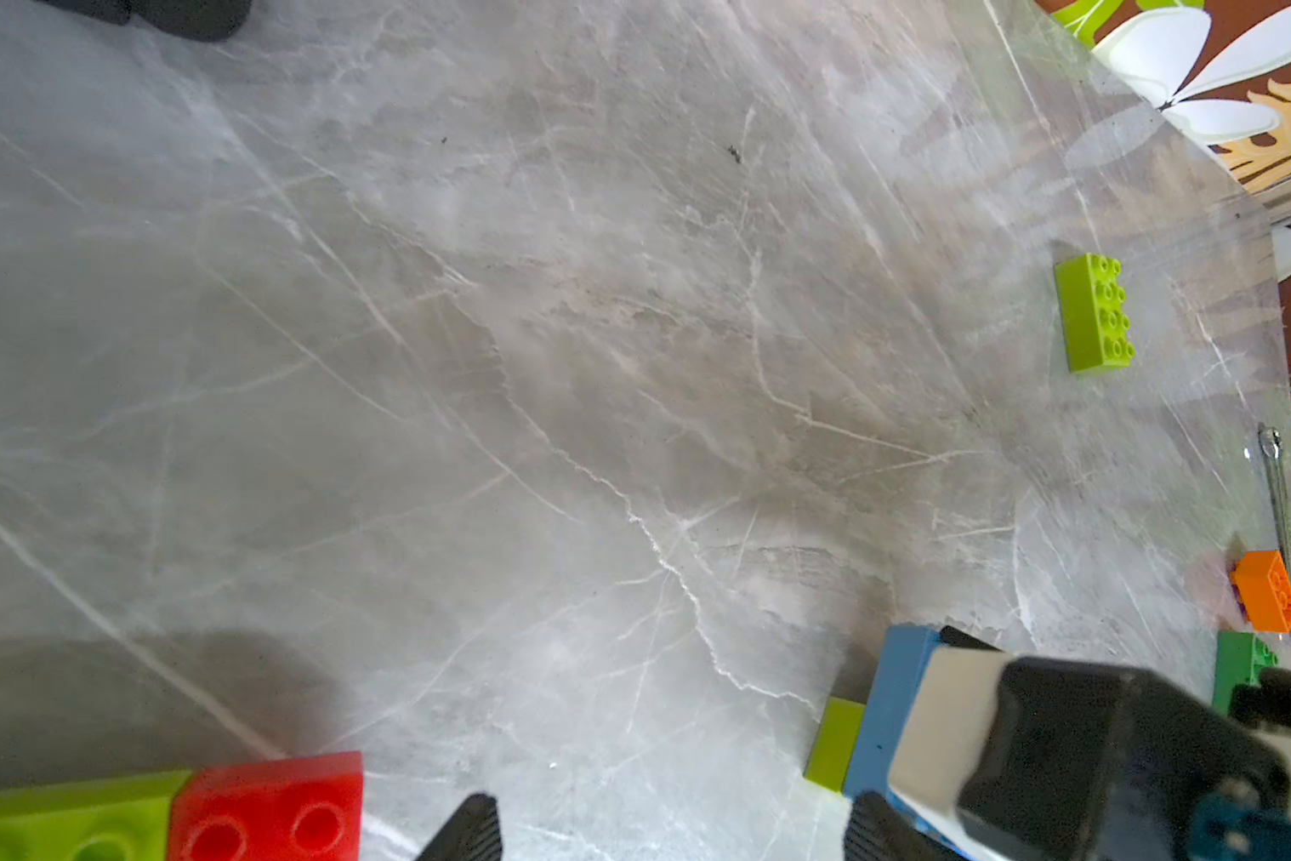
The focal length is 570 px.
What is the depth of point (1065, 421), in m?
0.345
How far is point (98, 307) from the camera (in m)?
0.136
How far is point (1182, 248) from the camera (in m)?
0.459
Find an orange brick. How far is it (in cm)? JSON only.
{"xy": [1263, 583], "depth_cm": 42.1}
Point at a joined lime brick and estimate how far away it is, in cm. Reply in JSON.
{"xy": [1087, 278], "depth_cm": 34.2}
